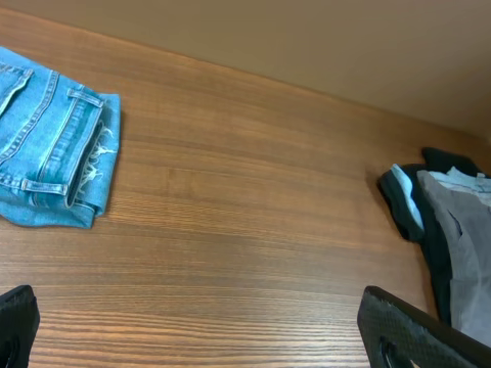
Looking down from my wrist, is the denim at pixel (x=3, y=144) off to my left?
A: Yes B: No
Answer: A
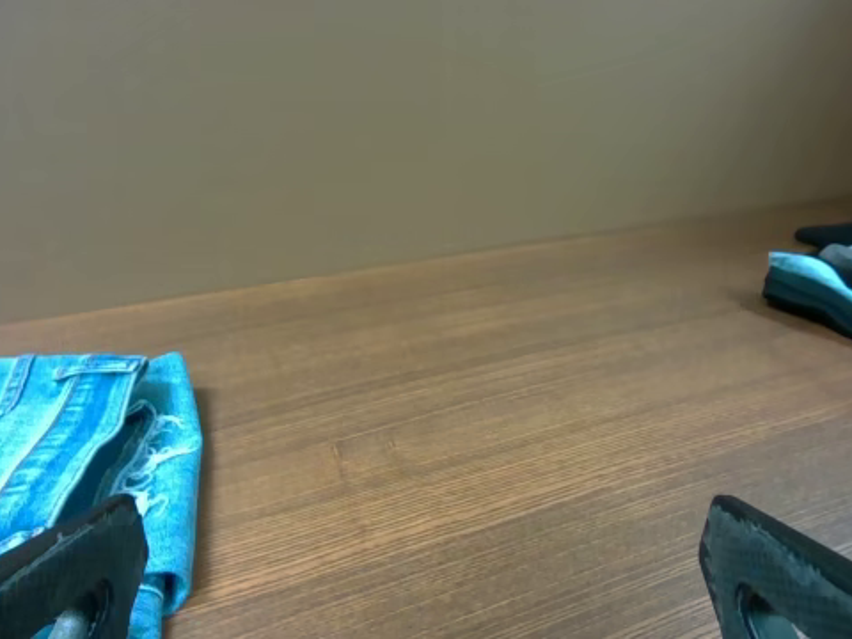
Looking down from my wrist, is the denim at pixel (x=7, y=437) off to my left?
A: Yes B: No
Answer: A
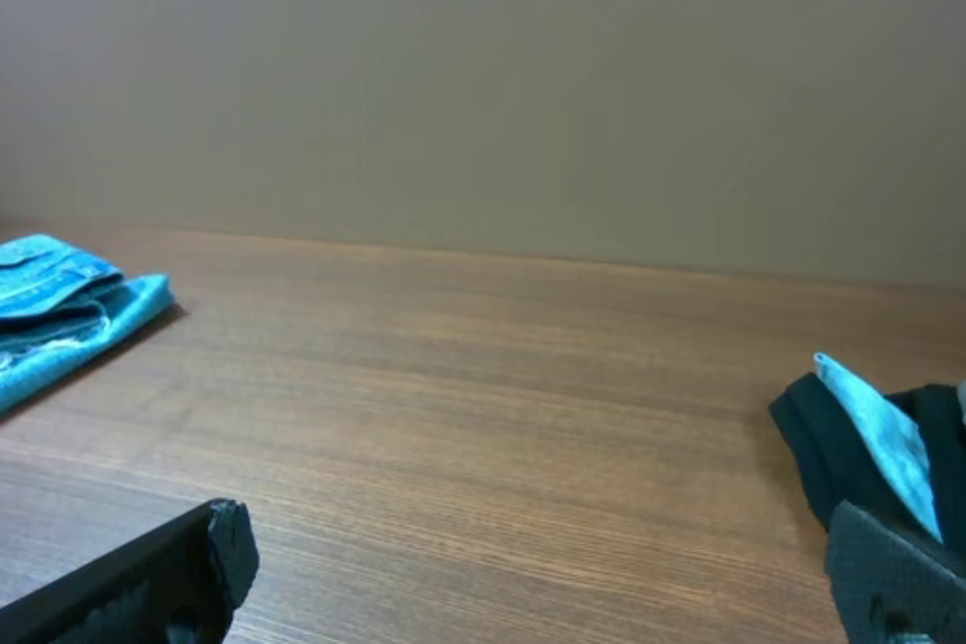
Looking down from my wrist, is the denim at pixel (x=886, y=427) off to my left?
A: No B: Yes
Answer: A
